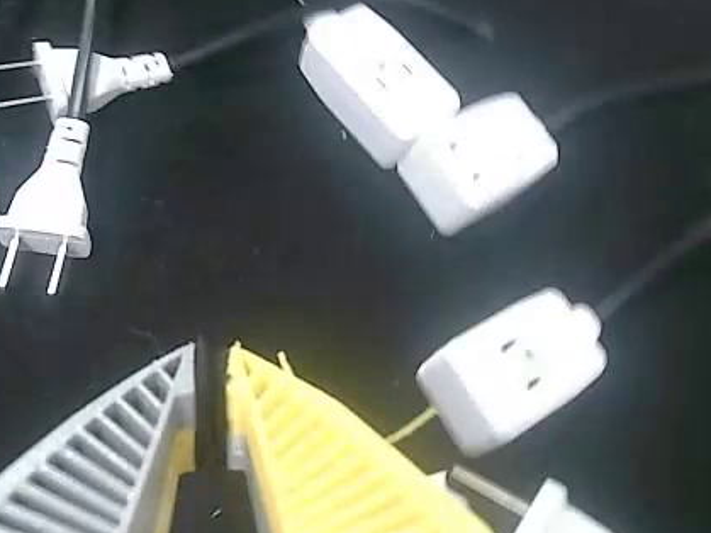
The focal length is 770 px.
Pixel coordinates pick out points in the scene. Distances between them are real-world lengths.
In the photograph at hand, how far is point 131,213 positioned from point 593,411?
14.9 centimetres

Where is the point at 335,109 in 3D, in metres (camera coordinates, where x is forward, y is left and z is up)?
(0.255, 0.007, 0.052)

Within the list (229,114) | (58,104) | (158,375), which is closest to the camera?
(158,375)

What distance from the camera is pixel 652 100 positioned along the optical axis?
0.310 metres

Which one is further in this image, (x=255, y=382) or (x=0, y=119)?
(x=0, y=119)

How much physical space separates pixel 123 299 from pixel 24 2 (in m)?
0.109

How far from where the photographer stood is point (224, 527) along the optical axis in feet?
0.623

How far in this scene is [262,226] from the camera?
0.231m

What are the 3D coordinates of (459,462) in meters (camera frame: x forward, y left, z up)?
(0.218, -0.028, -0.054)

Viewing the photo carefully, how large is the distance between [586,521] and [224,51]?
0.190m

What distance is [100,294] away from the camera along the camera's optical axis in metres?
0.206

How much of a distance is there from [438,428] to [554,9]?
7.29 inches

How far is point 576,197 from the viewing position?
0.907ft

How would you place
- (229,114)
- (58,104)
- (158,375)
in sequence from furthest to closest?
(229,114)
(58,104)
(158,375)

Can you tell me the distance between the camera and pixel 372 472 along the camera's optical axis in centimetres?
9.2

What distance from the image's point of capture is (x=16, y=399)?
187 millimetres

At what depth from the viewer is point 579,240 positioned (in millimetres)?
268

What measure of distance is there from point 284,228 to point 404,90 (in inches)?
2.34

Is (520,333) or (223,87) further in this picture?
(223,87)

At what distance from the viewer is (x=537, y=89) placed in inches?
11.59

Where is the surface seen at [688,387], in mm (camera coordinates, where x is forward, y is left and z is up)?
(256, -104, -38)

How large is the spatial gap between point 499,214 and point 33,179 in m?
0.148

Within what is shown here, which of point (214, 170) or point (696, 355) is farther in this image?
point (696, 355)
